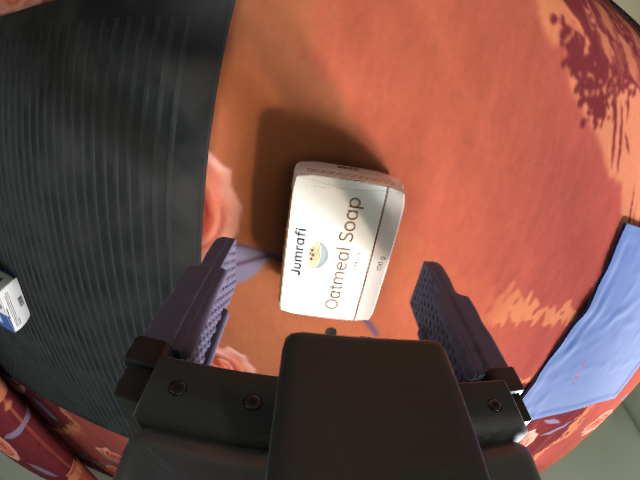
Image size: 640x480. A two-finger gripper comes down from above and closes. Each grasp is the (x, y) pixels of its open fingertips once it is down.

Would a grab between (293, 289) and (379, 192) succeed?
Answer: No

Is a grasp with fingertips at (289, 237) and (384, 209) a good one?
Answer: No

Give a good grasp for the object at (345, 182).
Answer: [[269, 228], [396, 246]]

